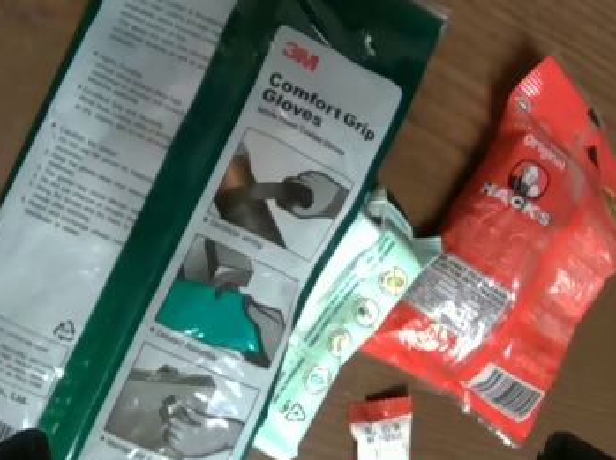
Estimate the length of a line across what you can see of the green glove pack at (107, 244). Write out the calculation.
Real size ≈ 12.8 cm
Opposite edges: (1, 194), (291, 330)
Apparent size = √((291 − 1)² + (330 − 194)²) = 320 px
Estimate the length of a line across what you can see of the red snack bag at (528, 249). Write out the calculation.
Real size ≈ 15.3 cm
Opposite edges: (443, 388), (602, 129)
Apparent size = √((602 − 443)² + (388 − 129)²) = 304 px
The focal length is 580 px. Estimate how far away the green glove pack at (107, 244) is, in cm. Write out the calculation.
Distance from the camera = focal length × real size / apparent size = 580 × 12.8 / 320 = 23.2 cm
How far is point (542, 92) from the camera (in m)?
0.27
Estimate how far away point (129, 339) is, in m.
0.23
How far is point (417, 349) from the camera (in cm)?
27.1
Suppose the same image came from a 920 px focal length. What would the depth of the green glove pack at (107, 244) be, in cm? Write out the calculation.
Distance from the camera = focal length × real size / apparent size = 920 × 12.8 / 320 = 36.8 cm
